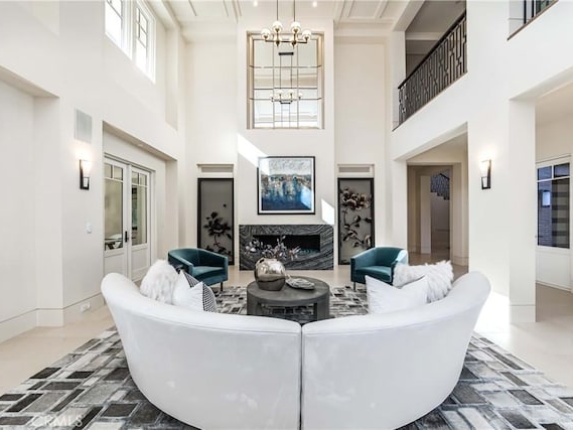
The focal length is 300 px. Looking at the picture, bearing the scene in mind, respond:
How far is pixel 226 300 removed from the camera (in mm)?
4436

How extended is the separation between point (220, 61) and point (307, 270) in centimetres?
558

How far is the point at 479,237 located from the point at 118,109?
220 inches

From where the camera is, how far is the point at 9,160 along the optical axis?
3177 millimetres

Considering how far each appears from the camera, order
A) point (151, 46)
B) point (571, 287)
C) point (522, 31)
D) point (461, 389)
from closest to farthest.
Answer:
point (461, 389), point (522, 31), point (571, 287), point (151, 46)

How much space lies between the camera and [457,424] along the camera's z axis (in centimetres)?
181

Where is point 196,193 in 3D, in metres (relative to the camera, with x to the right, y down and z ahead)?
(-2.31, -0.54, 7.66)

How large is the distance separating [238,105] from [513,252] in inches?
233

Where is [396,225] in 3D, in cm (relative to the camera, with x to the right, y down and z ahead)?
(253, 23, 690)

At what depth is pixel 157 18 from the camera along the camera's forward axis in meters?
6.34

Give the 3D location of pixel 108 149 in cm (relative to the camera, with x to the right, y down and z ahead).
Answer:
(-288, -106, 481)

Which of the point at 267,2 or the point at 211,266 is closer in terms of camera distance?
the point at 211,266

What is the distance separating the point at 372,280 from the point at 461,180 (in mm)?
7103

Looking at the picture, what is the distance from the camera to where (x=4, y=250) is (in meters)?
3.11

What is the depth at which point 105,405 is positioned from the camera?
1.98 metres

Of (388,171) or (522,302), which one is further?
(388,171)

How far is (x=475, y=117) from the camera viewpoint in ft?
13.4

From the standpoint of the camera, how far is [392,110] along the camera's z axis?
23.0ft

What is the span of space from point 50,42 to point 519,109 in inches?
213

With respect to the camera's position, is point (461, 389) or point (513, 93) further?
point (513, 93)

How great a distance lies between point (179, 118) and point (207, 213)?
242 cm

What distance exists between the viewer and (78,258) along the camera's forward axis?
3.78 meters

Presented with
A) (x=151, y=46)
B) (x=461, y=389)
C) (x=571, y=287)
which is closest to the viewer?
(x=461, y=389)
